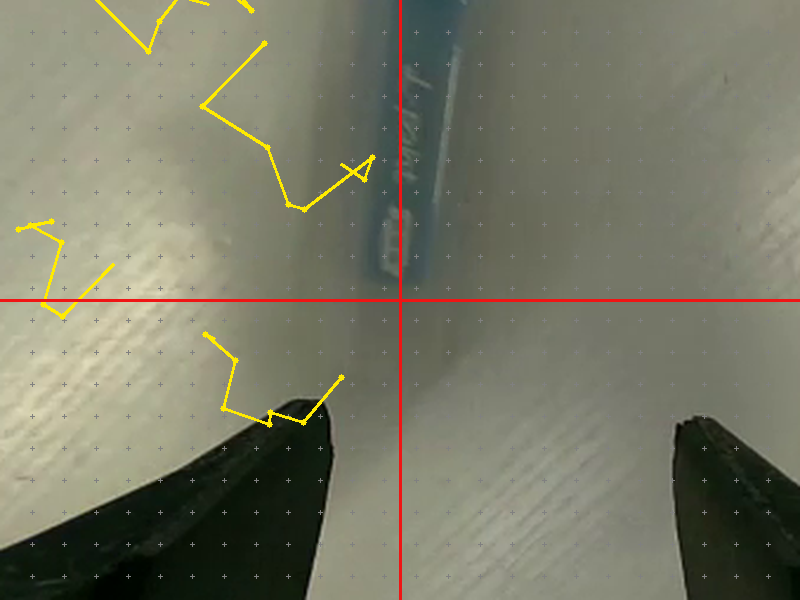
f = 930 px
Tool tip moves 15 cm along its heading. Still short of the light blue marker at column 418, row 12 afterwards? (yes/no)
No.
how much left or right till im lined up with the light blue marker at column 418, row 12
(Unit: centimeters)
left: 1.5
